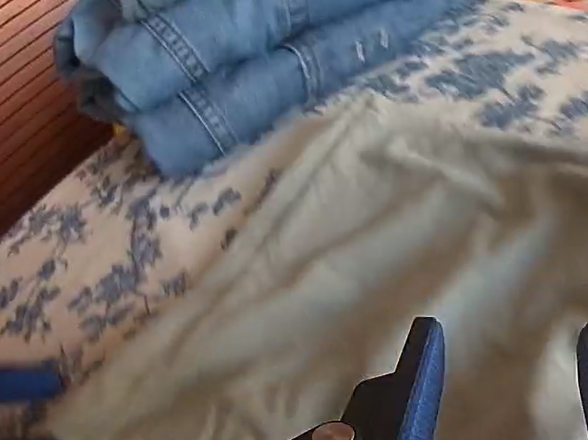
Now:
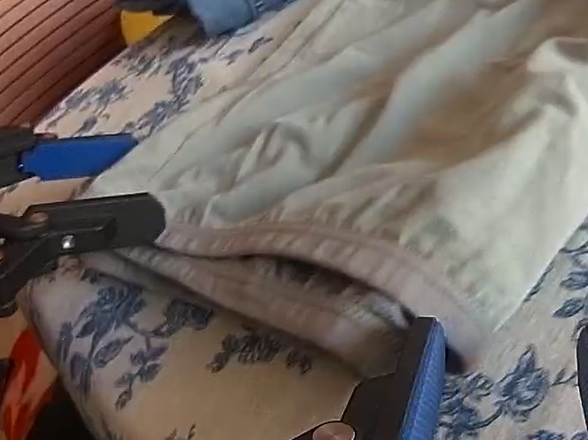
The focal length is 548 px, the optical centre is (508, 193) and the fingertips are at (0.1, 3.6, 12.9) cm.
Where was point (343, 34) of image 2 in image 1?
[317, 229]
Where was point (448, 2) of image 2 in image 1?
[445, 194]
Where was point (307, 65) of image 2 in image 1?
[271, 284]
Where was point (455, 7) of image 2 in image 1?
[454, 205]
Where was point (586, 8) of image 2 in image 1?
out of view
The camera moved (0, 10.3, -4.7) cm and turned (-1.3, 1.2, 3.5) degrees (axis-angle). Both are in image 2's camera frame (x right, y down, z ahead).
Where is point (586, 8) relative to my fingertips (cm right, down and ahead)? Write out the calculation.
Same point in image 1: out of view, so can't triangulate
Estimated depth ≈ 23.8 cm
Right of the camera ≈ 3.6 cm
Down from the camera ≈ -8.5 cm
Offset = (right, down, depth) - fingertips = (3.6, -8.5, 23.8) - (0.1, 3.6, 12.9) = (3.5, -12.1, 10.9) cm
If I closed now, would that point be between the fingertips? no
